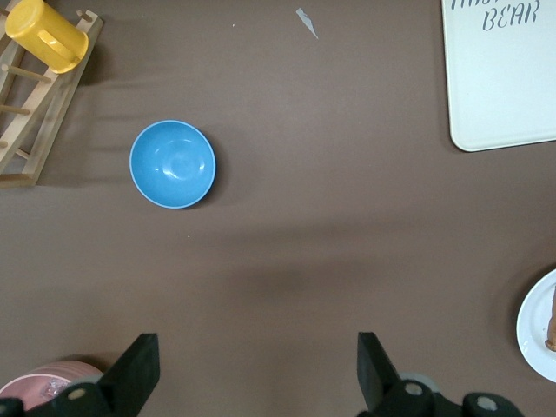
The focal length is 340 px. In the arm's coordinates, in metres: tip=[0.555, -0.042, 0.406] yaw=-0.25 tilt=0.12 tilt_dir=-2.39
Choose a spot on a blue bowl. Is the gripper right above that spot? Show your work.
Blue bowl: pixel (172, 162)
Going straight down, the gripper lands at: (290, 203)
Offset right in the picture ~ -0.192 m
Offset up in the picture ~ 0.073 m
Picture right, in the arm's axes = (cos(yaw), sin(yaw)) = (cos(-0.25), sin(-0.25)) = (0.969, -0.247)
Picture up, in the arm's axes = (-sin(yaw), cos(yaw)) = (0.247, 0.969)
Move = offset right * picture right + offset up * picture up = -0.192 * (0.969, -0.247) + 0.073 * (0.247, 0.969) = (-0.168, 0.118) m
Goal = tip + move = (0.555, -0.042) + (-0.168, 0.118) = (0.387, 0.076) m
Distance to move = sqrt((-0.168)**2 + 0.118**2) = 0.205 m
Lined up (within 0.02 m)? 0.205 >= 0.02, so no
